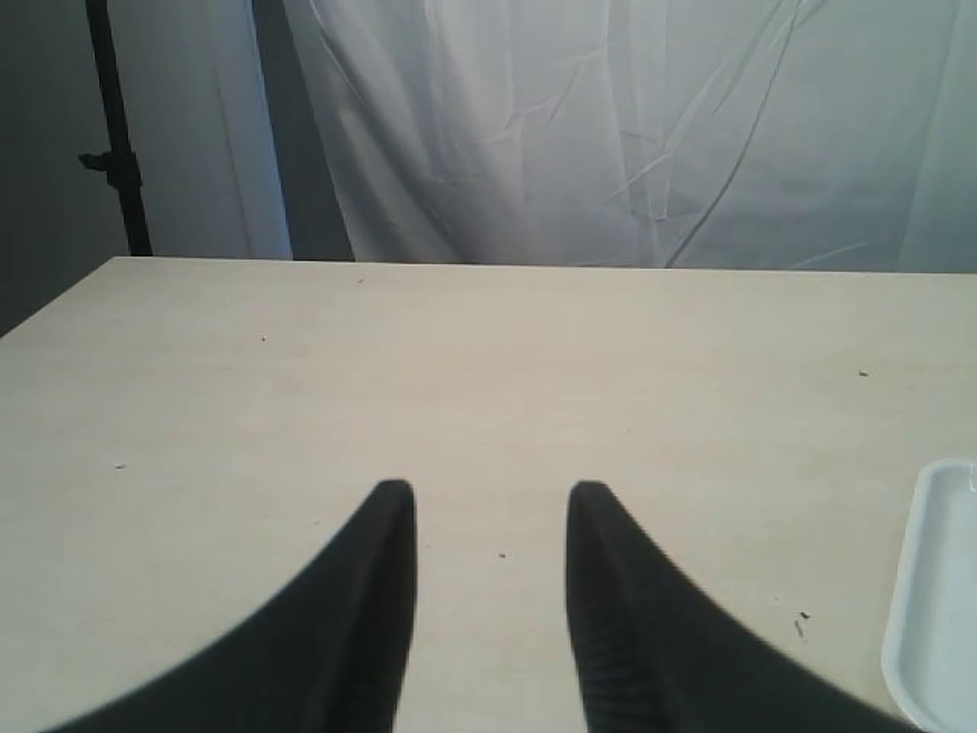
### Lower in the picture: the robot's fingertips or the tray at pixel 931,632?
the tray at pixel 931,632

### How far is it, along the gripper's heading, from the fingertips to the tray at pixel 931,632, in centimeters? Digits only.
15.5

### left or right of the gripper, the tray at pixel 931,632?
right

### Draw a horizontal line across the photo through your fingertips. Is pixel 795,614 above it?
no

